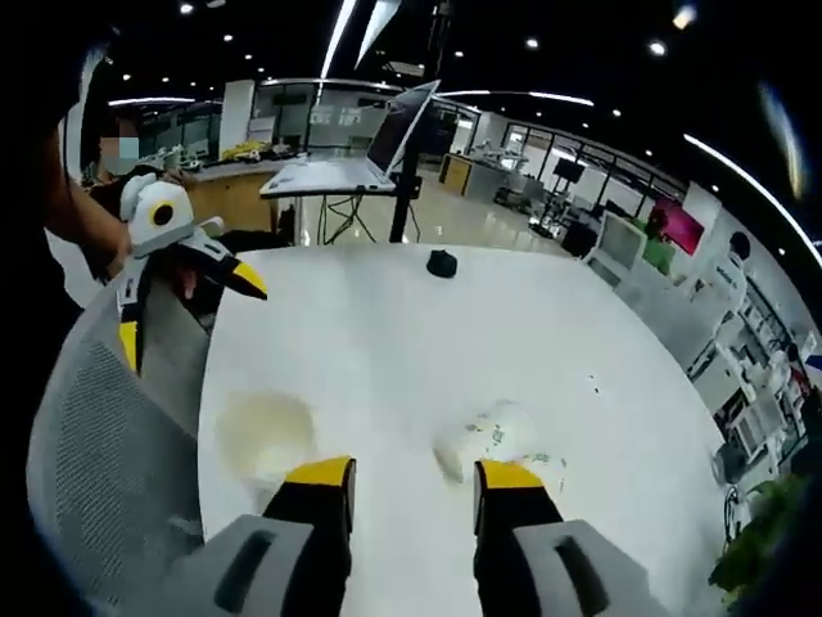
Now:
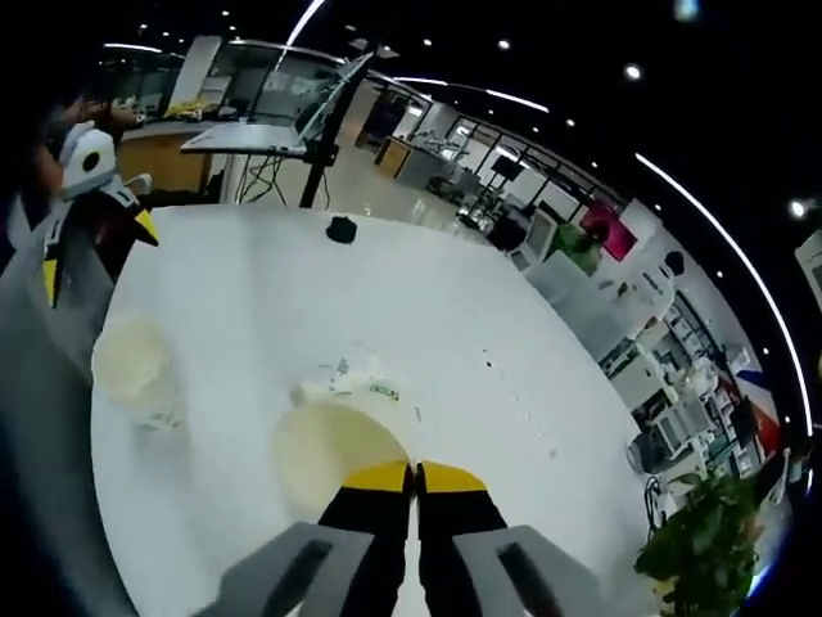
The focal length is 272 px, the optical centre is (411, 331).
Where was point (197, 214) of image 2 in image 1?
[289, 259]
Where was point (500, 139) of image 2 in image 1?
[554, 140]
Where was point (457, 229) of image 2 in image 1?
[532, 240]
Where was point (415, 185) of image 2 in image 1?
[483, 200]
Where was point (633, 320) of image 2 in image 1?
[712, 318]
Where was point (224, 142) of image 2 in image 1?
[304, 183]
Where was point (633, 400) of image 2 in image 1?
[714, 403]
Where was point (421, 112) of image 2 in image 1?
[472, 124]
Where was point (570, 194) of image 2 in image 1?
[632, 187]
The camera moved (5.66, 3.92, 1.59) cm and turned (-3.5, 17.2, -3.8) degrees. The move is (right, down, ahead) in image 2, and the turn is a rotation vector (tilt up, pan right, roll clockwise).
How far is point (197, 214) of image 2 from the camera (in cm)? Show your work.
Match in image 1: (289, 259)
Lens distortion: too large to triangulate
Depth by eye ≈ 38.4 cm
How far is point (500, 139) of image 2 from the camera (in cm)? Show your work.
Match in image 1: (554, 140)
Lens distortion: too large to triangulate
Depth by eye ≈ 461.1 cm
